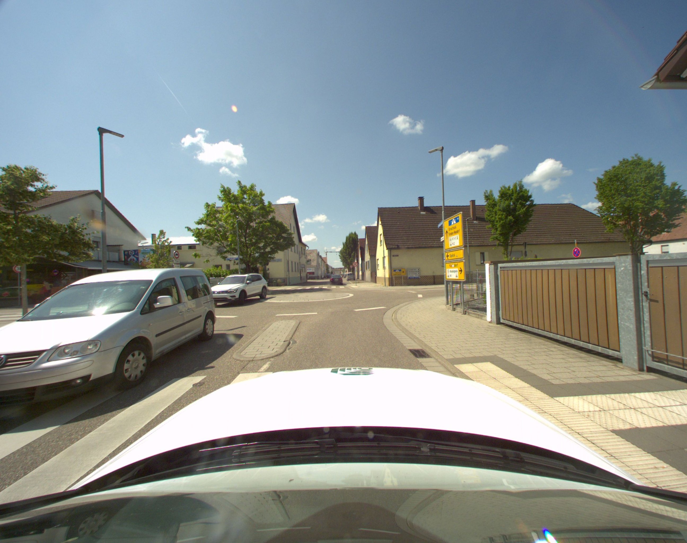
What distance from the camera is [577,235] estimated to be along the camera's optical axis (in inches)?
1088

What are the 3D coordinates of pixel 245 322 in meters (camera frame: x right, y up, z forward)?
(-3.37, -1.71, 8.42)

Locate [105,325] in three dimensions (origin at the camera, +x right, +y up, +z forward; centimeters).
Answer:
(-337, -77, 357)

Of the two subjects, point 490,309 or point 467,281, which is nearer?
point 490,309

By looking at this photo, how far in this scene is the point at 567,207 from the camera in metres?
30.6

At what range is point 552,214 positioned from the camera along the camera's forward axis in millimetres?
29951

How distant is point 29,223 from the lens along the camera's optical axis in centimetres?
816

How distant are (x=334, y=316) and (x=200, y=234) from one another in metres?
19.5

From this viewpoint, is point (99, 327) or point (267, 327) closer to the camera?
point (99, 327)

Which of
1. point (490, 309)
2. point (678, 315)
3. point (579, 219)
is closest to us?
point (678, 315)

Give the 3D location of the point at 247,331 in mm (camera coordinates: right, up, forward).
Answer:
(-2804, -1677, 7173)

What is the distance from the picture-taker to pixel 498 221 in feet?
75.2

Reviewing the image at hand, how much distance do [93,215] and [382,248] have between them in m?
29.3

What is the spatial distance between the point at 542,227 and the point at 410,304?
1031 inches

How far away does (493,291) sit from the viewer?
22.6 ft

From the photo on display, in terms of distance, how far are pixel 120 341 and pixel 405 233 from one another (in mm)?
26199

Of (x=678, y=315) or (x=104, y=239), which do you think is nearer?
(x=678, y=315)

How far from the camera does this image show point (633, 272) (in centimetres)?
368

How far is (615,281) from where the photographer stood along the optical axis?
3830 millimetres

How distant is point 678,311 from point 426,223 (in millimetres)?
26363

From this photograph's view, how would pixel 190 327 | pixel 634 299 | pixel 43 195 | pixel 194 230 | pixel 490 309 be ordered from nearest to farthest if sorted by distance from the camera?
pixel 634 299 < pixel 190 327 < pixel 490 309 < pixel 43 195 < pixel 194 230

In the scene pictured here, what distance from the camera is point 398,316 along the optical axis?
28.1 feet

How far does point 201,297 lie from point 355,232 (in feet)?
162
